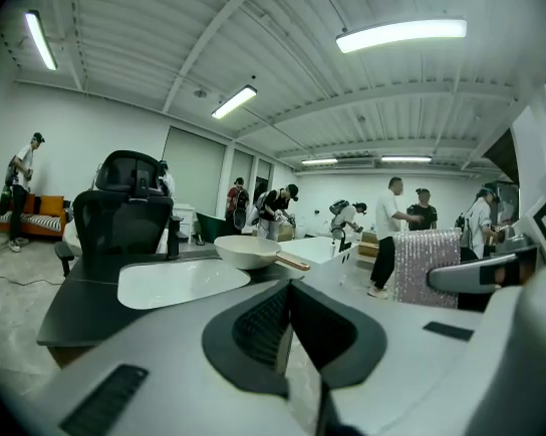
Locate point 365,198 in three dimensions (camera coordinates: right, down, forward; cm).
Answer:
(290.4, -57.0, 419.5)

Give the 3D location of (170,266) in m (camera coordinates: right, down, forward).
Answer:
(-0.418, 0.199, 0.552)

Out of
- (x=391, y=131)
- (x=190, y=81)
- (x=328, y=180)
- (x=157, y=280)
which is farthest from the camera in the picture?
(x=328, y=180)

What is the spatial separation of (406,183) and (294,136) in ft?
11.802

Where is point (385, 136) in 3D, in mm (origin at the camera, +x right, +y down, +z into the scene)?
(2464, -1774, 2511)

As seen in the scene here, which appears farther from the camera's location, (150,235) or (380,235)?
(380,235)

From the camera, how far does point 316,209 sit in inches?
209.18

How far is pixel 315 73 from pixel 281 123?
1.323 metres

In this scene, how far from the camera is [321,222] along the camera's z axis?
5.186m

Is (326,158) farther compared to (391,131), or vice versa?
(326,158)

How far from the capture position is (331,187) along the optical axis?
494.2 centimetres

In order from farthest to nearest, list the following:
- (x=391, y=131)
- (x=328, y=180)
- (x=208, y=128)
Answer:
1. (x=328, y=180)
2. (x=208, y=128)
3. (x=391, y=131)

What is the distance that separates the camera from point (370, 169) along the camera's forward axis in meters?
3.878

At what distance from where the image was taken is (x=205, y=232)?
334.2 cm

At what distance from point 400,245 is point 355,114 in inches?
120.30

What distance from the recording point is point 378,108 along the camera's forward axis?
5.820ft

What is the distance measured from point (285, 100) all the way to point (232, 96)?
0.930 metres

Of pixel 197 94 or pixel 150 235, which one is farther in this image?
pixel 197 94

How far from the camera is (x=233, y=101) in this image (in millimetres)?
1931

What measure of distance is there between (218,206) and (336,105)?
3.538 metres

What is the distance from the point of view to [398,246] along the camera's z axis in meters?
0.163

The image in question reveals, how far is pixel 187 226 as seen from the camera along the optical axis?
2921 millimetres

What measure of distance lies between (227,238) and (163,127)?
3546 mm
